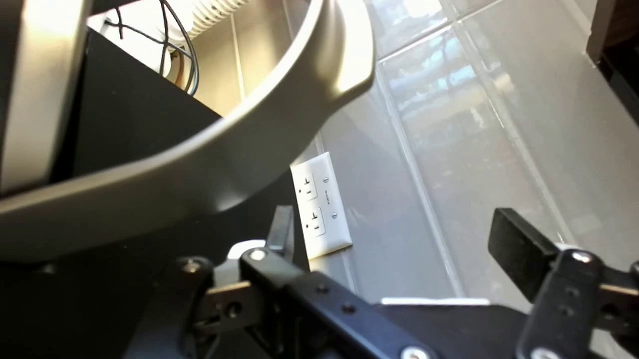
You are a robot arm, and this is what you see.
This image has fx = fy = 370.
How far away from the viewer does the tiled wall near (429, 175) sit? Answer in a sentence.

That's 396 mm.

What's the as-the-crow-flies distance from the tiled wall near (429, 175) to point (353, 118)? Tell me briefly.

126 mm

What's the distance from my viewpoint to point (41, 241)? Tell me briefly.

105 mm, roughly.

What's the depth of point (421, 41) in this frame? Answer in a sentence.

It's roughly 452 mm from the lens.

From the camera's point of view, is point (568, 338) or point (609, 247) farther away? Answer in a sentence.

I'd go with point (609, 247).

Tell me the distance from the viewpoint to point (156, 305). Tell me briefly.

Maybe 92 mm.

In this picture, how far from the camera is point (353, 118)? Answer in a sentence.

I'd say 464 mm.

